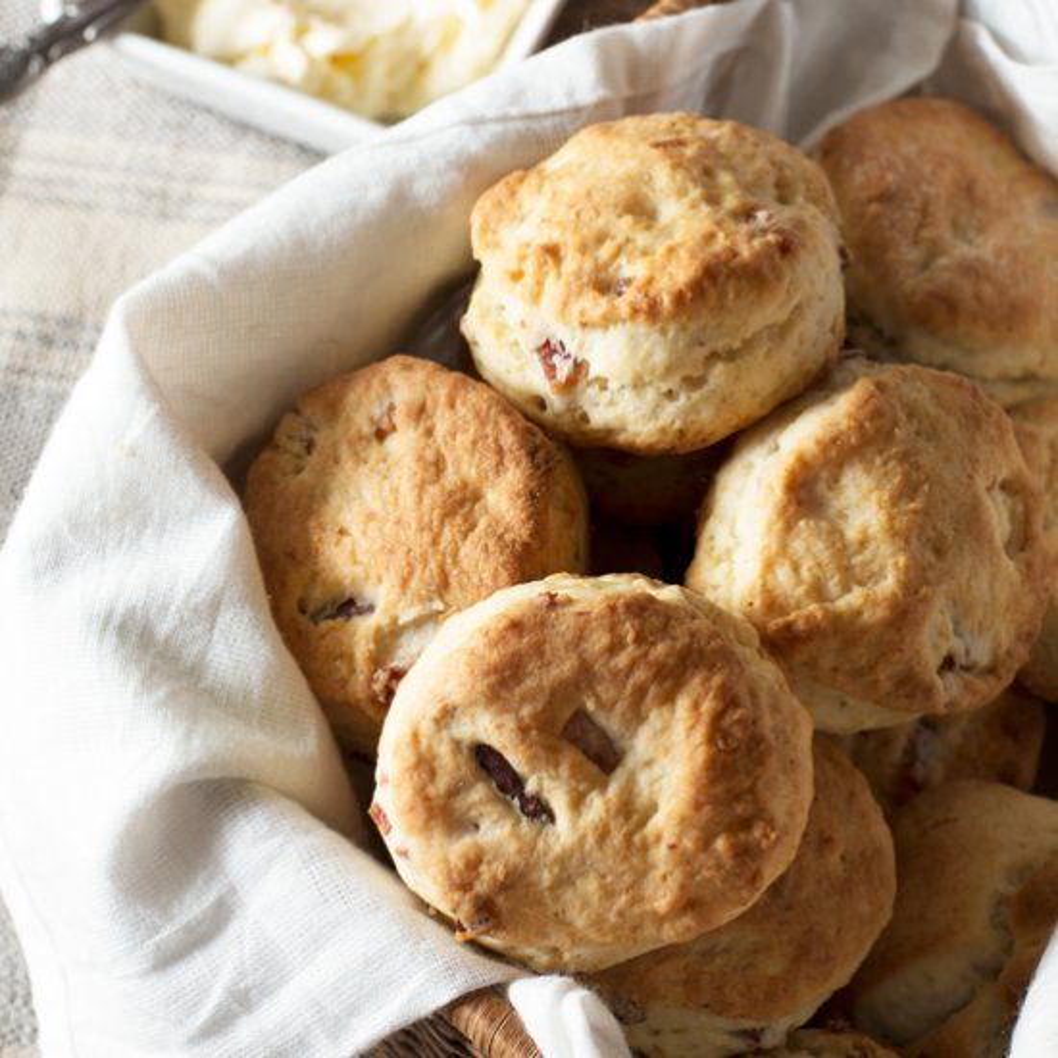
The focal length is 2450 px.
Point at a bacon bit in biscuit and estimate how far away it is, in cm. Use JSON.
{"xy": [510, 783], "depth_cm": 37.3}
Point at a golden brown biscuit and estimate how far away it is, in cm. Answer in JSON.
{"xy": [591, 772], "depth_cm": 37.2}
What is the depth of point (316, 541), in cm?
42.3
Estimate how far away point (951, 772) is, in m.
0.457
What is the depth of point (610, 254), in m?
0.408
